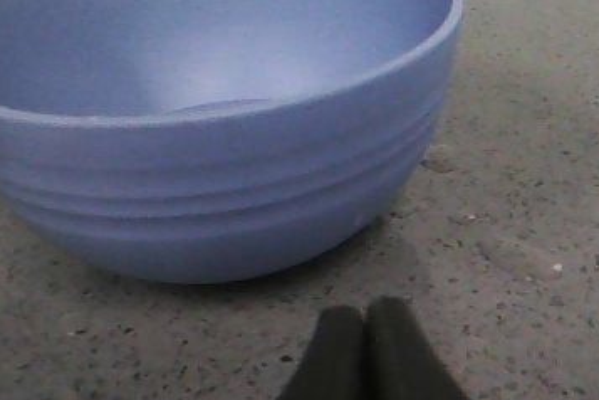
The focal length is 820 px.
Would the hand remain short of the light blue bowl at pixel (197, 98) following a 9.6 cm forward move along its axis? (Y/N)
Y

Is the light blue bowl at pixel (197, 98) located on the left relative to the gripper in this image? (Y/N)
Y

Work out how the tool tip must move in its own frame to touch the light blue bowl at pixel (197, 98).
left 6.3 cm, down 2.3 cm, forward 20.0 cm

